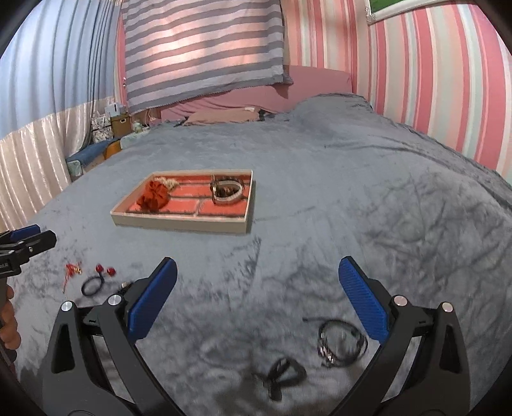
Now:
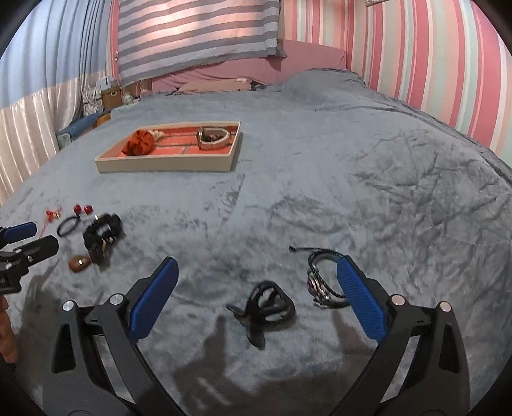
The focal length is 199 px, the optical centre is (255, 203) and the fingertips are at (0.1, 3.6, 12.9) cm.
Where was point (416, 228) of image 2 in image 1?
[419, 285]
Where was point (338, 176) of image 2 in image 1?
[348, 235]
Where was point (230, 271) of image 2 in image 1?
[252, 341]
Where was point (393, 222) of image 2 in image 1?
[398, 282]
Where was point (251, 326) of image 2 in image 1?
[271, 386]
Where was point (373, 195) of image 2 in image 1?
[381, 256]
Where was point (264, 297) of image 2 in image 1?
[281, 363]
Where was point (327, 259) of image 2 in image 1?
[335, 325]
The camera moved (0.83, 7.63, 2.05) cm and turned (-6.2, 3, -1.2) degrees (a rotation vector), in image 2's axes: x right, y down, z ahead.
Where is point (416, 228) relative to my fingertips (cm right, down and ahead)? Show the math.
Same point in image 1: (419, 285)
Lens distortion: too large to triangulate
Depth: about 22.3 cm
Right of the camera: about 24.2 cm
Down from the camera: about 3.7 cm
Offset = (right, down, depth) - fingertips = (24.2, 3.7, 22.3) - (0.1, 3.6, 12.9) = (24.1, 0.1, 9.4) cm
Between the fingers? no
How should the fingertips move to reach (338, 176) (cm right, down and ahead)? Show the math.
Same point in image 1: (348, 235)
Lens distortion: too large to triangulate
Depth: about 33.4 cm
Right of the camera: about 14.8 cm
Down from the camera: about -5.0 cm
Offset = (right, down, depth) - fingertips = (14.8, -5.0, 33.4) - (0.1, 3.6, 12.9) = (14.7, -8.6, 20.5) cm
Between the fingers? no
